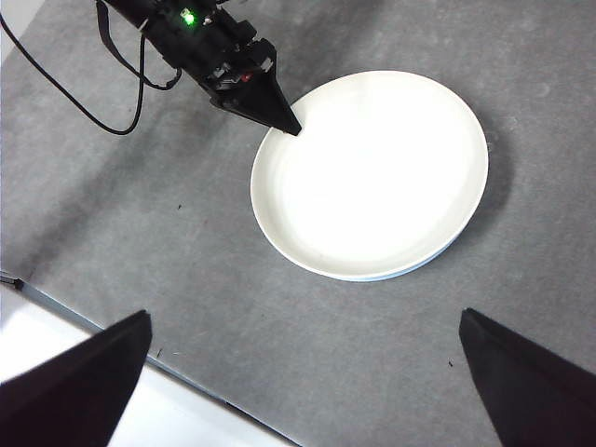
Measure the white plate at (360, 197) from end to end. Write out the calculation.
True span ≈ 20.2 cm
Endpoints: (291, 260), (450, 91)
Span in the image = √((450 - 291)² + (260 - 91)²) = 232 px
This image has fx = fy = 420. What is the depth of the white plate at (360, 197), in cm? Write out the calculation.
Depth = focal length × true span / span in the image = 420 × 20.2 / 232 = 36.6 cm
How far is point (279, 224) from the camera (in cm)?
40.1
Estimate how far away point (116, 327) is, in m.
0.108
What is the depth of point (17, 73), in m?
0.683
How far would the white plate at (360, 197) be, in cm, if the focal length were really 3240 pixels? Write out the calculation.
Depth = focal length × true span / span in the image = 3240 × 20.2 / 232 = 282.1 cm
